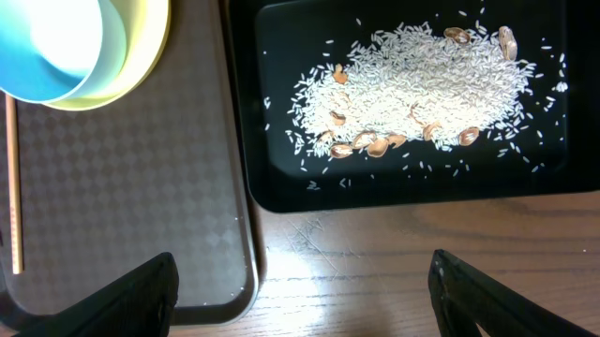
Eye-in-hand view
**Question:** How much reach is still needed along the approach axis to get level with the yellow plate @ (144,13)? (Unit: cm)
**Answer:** ~23.2 centimetres

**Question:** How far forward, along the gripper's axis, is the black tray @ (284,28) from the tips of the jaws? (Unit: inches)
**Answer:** ~8.7 inches

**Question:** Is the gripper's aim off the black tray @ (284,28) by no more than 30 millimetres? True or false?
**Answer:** False

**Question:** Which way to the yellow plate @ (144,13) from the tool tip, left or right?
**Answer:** Left

